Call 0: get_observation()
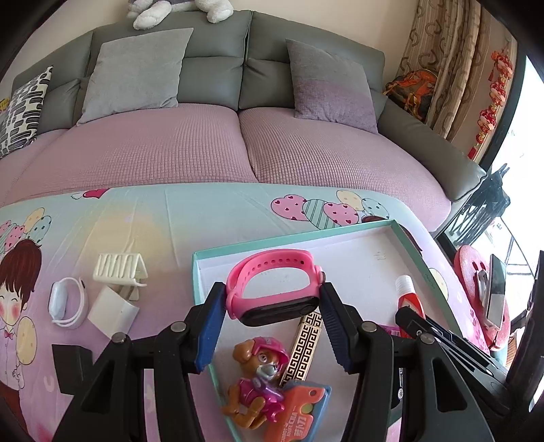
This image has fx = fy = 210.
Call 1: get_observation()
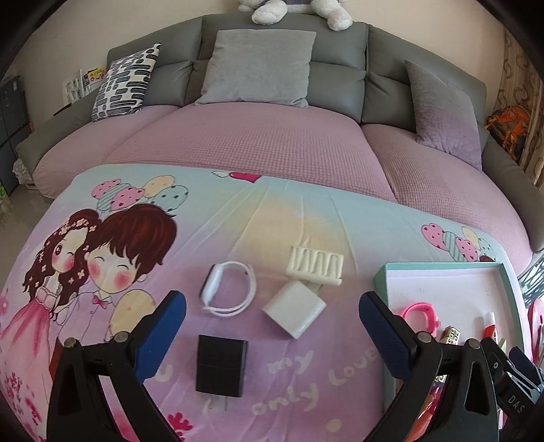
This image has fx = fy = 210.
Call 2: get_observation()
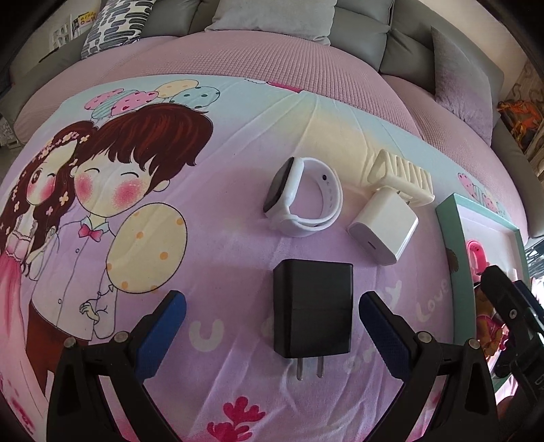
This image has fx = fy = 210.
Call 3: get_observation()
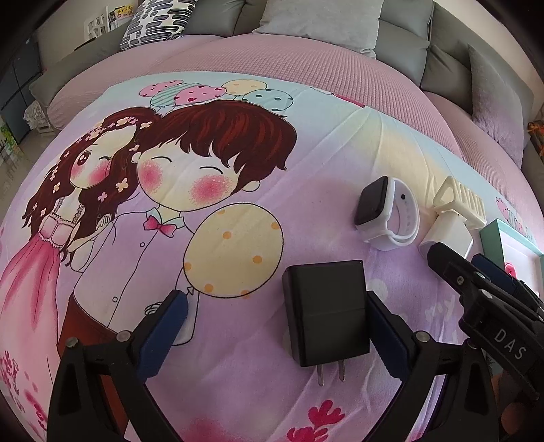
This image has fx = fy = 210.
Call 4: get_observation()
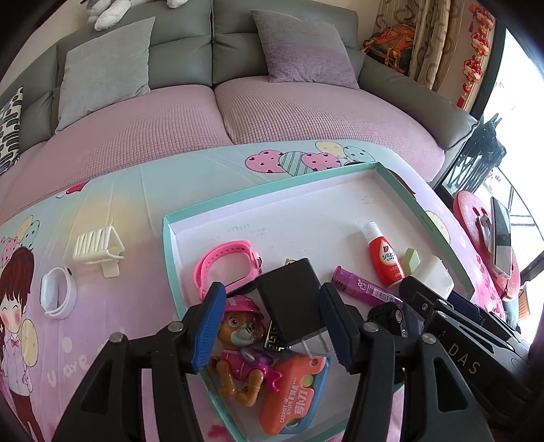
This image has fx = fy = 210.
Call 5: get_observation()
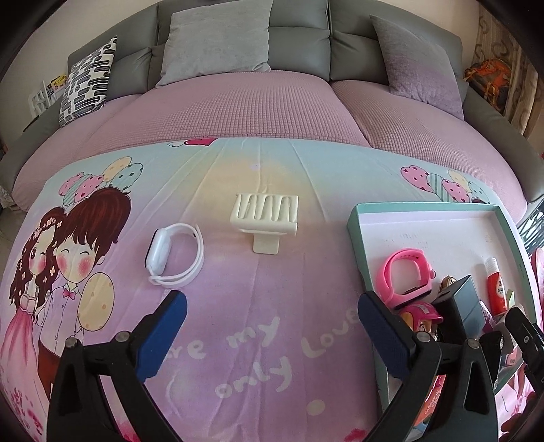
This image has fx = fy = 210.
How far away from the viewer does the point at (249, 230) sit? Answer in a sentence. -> Seen from the camera, the point at (249, 230) lies at a depth of 16.3 cm.
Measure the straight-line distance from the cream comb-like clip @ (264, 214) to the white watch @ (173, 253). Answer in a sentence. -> The real-world distance between the cream comb-like clip @ (264, 214) and the white watch @ (173, 253) is approximately 9.7 cm.
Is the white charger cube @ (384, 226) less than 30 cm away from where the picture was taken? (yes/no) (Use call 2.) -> yes
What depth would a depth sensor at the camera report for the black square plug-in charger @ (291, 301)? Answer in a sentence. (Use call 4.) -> The black square plug-in charger @ (291, 301) lies at roughly 13.2 cm from the camera.
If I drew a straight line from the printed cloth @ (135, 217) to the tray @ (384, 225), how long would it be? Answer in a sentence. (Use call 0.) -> The 3D distance between the printed cloth @ (135, 217) and the tray @ (384, 225) comes to 35.8 cm.
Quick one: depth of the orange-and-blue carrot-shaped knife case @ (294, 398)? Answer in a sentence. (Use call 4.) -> The camera depth at the orange-and-blue carrot-shaped knife case @ (294, 398) is 10.7 cm.
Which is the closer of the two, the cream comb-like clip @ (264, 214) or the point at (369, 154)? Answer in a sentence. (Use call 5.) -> Comparing how far the cream comb-like clip @ (264, 214) and the point at (369, 154) are from the camera, the nearer is the cream comb-like clip @ (264, 214).
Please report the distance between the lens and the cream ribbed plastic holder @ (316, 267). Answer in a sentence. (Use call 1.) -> The cream ribbed plastic holder @ (316, 267) sits 17.8 cm from the camera.
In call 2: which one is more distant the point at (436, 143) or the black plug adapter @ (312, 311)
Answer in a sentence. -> Between the point at (436, 143) and the black plug adapter @ (312, 311), the more distant from the lens is the point at (436, 143).
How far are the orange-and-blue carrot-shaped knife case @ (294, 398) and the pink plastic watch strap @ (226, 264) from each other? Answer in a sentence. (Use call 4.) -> A string stretched from the orange-and-blue carrot-shaped knife case @ (294, 398) to the pink plastic watch strap @ (226, 264) would measure 12.9 cm.
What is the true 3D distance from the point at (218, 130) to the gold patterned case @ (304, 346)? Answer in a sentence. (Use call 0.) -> The 3D distance between the point at (218, 130) and the gold patterned case @ (304, 346) comes to 51.2 cm.
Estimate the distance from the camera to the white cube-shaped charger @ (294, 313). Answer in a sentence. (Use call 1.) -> The camera sees the white cube-shaped charger @ (294, 313) at a depth of 16.9 cm.
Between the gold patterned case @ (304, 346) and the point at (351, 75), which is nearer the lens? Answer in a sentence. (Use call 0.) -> Between the point at (351, 75) and the gold patterned case @ (304, 346), the one closer to the camera is the gold patterned case @ (304, 346).
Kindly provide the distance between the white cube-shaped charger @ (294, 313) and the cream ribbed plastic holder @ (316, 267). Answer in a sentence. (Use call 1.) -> The distance separating the white cube-shaped charger @ (294, 313) and the cream ribbed plastic holder @ (316, 267) is roughly 4.5 cm.
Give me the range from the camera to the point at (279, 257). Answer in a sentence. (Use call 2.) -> In camera coordinates, the point at (279, 257) has a depth of 13.1 cm.
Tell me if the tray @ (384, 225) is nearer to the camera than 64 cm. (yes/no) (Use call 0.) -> yes
